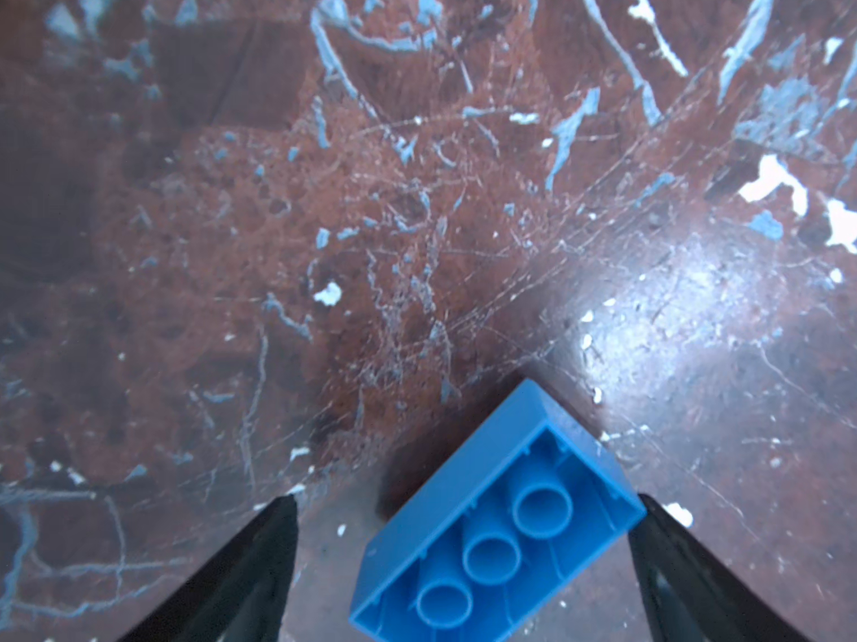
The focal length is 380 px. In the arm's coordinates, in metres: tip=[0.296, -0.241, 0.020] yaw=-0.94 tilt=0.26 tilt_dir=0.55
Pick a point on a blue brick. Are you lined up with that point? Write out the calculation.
Blue brick: pixel (494, 528)
Going straight down, the gripper lands at: (460, 521)
Gap right in the image ≈ 0.008 m
Gap up in the image ≈ 0.005 m
Image right, in the arm's axes = (cos(yaw), sin(yaw)) = (cos(-0.94), sin(-0.94)) = (0.590, -0.808)
Image up, in the arm's axes = (-sin(yaw), cos(yaw)) = (0.808, 0.590)
Move = gap right × image right + gap up × image up = 0.008 × (0.590, -0.808) + 0.005 × (0.808, 0.590) = (0.009, -0.004) m
Target = tip + move = (0.296, -0.241) + (0.009, -0.004) = (0.305, -0.245) m
Distance to move = √(0.009² + (-0.004)²) = 0.010 m
Lined up (within 0.02 m)? 0.010 < 0.02, so yes
